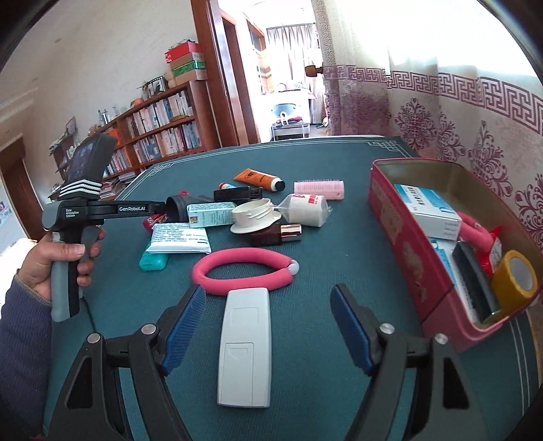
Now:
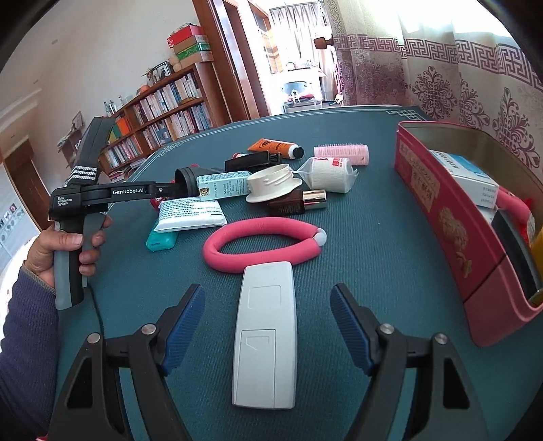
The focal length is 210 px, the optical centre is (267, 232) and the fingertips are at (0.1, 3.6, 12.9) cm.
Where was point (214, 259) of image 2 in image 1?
[202, 282]
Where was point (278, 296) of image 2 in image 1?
[256, 316]
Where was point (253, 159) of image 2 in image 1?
[238, 193]
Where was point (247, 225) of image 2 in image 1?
[231, 253]
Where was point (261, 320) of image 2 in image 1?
[241, 335]
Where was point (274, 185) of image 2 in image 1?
[256, 219]
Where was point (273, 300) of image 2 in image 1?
[251, 319]
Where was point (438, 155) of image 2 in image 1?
[408, 191]
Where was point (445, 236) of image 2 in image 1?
[407, 267]
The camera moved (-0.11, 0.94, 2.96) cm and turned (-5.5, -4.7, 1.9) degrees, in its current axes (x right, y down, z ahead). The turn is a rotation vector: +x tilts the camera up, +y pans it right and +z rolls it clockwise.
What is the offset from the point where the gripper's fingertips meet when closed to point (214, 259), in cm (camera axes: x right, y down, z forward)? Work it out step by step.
Match in image 1: (202, 282)
Lens distortion: small
Corrected for the turn = (202, 282) rotated by (5.5, 4.7, -1.9) degrees = (223, 262)
Disparity in x = 223 - 214 = 9 px, too small to triangulate
Depth ≈ 17.3 cm
Right of the camera ≈ -4.5 cm
Down from the camera ≈ 2.3 cm
Offset = (right, down, depth) - fingertips = (-4.5, 2.3, 17.3) - (0.1, 3.6, 12.9) = (-4.6, -1.3, 4.4) cm
Would the fingertips close on that exact spot? no
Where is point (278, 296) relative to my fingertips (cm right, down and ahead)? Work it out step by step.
Match in image 1: (256, 316)
Lens distortion: small
Corrected for the turn = (256, 316) rotated by (5.5, 4.7, -1.9) degrees = (276, 293)
Disparity in y = 293 - 296 = -3 px, too small to triangulate
Depth ≈ 13.3 cm
Right of the camera = (x - centre x) * depth / focal length = (278 - 267) * 13.3 / 210 = 0.7 cm
Down from the camera = (y - centre y) * depth / focal length = (296 - 232) * 13.3 / 210 = 4.1 cm
Offset = (right, down, depth) - fingertips = (0.7, 4.1, 13.3) - (0.1, 3.6, 12.9) = (0.6, 0.5, 0.4) cm
Would the fingertips close on that exact spot? yes
